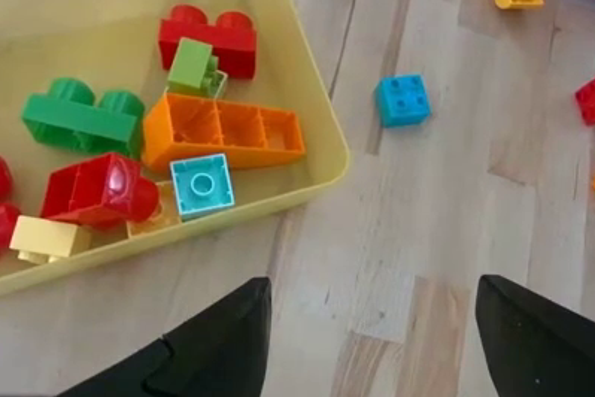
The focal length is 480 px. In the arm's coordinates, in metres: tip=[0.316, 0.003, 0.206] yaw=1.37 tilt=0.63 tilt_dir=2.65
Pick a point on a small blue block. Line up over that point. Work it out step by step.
Small blue block: at (200, 173)
Going straight down, the gripper lands at: (283, 320)
Error right in the picture ≈ -0.056 m
Error up in the picture ≈ 0.085 m
Picture right, in the arm's axes = (cos(yaw), sin(yaw)) = (cos(1.37), sin(1.37)) = (0.199, 0.980)
Picture up, in the arm's axes = (-sin(yaw), cos(yaw)) = (-0.980, 0.199)
Move = error right × picture right + error up × picture up = -0.056 × (0.199, 0.980) + 0.085 × (-0.980, 0.199) = (-0.094, -0.038) m
Target = tip + move = (0.316, 0.003) + (-0.094, -0.038) = (0.222, -0.035) m
Distance to move = √((-0.094)² + (-0.038)²) = 0.101 m
Already lined up (within 0.02 m)? 0.101 ≥ 0.02, so no
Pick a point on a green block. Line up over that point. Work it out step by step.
Green block: at (78, 126)
Going straight down, the gripper lands at: (283, 320)
Error right in the picture ≈ -0.130 m
Error up in the picture ≈ 0.113 m
Picture right, in the arm's axes = (cos(yaw), sin(yaw)) = (cos(1.37), sin(1.37)) = (0.199, 0.980)
Picture up, in the arm's axes = (-sin(yaw), cos(yaw)) = (-0.980, 0.199)
Move = error right × picture right + error up × picture up = -0.130 × (0.199, 0.980) + 0.113 × (-0.980, 0.199) = (-0.137, -0.105) m
Target = tip + move = (0.316, 0.003) + (-0.137, -0.105) = (0.179, -0.102) m
Distance to move = √((-0.137)² + (-0.105)²) = 0.173 m
Already lined up (within 0.02 m)? 0.173 ≥ 0.02, so no
